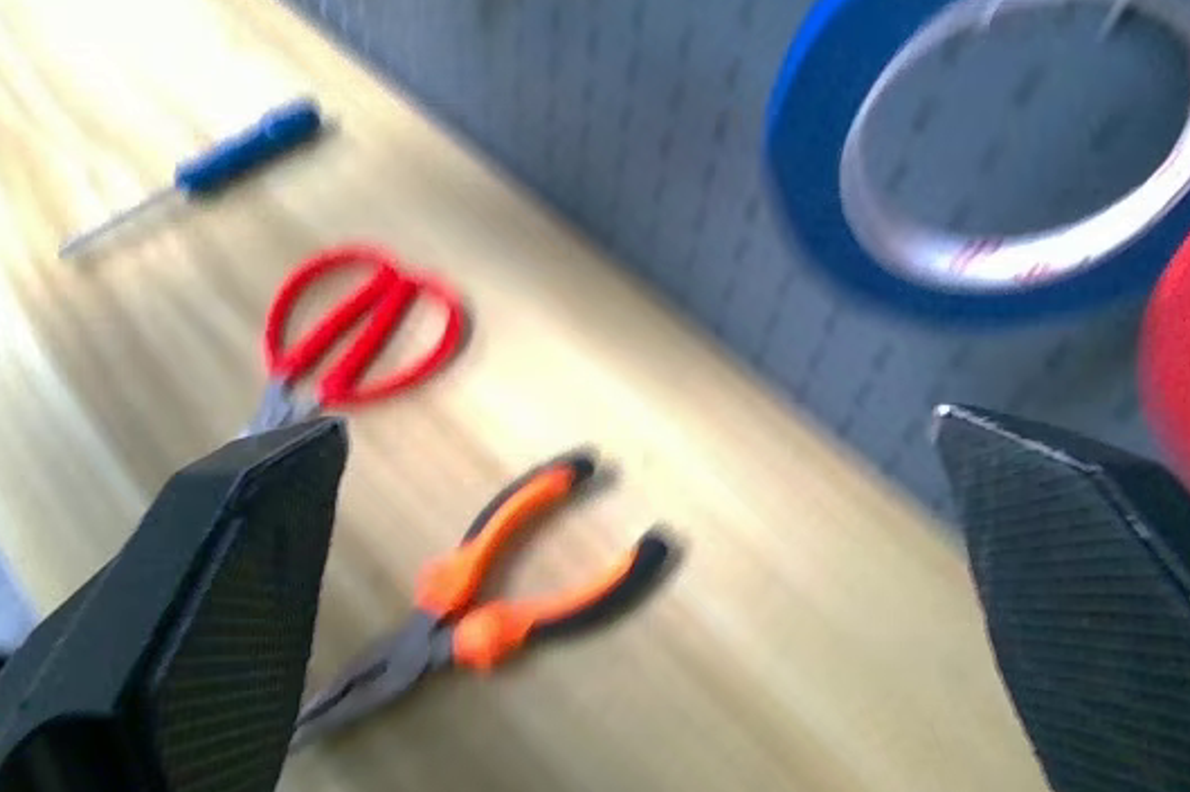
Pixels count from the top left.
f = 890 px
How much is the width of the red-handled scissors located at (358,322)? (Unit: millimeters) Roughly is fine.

It measures about 91 mm.

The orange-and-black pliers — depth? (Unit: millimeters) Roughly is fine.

328 mm.

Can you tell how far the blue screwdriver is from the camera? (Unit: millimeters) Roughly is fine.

Depth: 483 mm.

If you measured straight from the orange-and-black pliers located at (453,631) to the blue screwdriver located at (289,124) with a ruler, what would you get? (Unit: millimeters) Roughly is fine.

approx 299 mm

